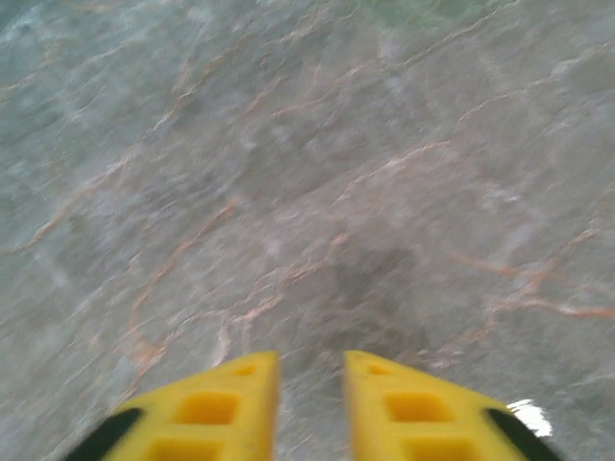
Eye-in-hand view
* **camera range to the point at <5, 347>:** 15.4cm.
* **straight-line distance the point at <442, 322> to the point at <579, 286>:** 4.6cm.
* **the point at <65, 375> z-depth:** 14.8cm.
